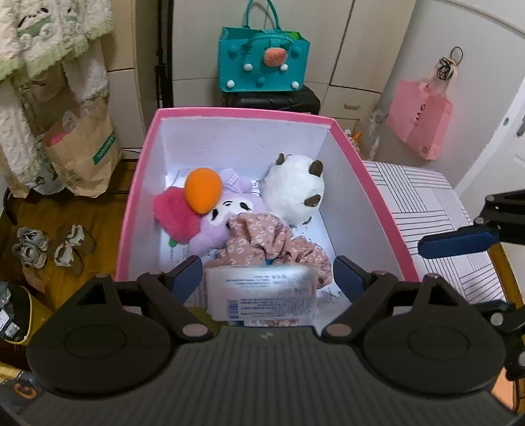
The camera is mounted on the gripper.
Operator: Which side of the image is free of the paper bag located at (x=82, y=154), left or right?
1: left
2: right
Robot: 2: right
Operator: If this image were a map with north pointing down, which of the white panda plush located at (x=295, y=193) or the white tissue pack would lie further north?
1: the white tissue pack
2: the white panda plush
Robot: 1: the white tissue pack
